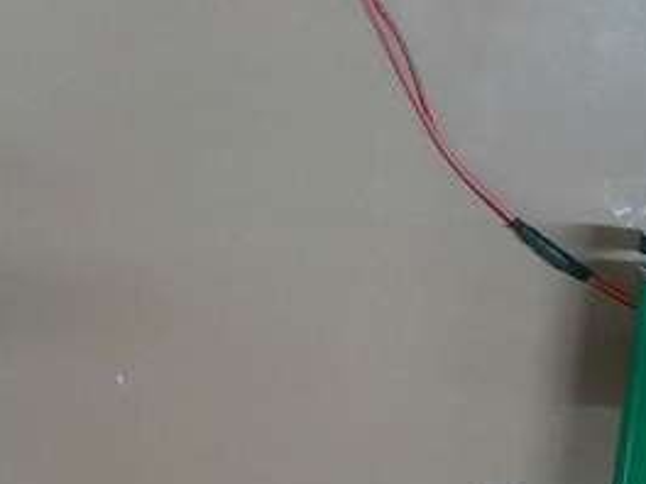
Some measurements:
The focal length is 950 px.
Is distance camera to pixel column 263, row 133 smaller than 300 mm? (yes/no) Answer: No.
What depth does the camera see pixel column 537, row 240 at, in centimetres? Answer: About 60.0 cm.
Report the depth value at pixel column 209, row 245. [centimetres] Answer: About 58.9 cm.
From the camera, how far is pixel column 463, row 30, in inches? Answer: About 22.5 in.
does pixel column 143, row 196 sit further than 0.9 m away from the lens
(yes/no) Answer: No.
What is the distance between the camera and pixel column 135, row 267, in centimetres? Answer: About 58.8 cm.
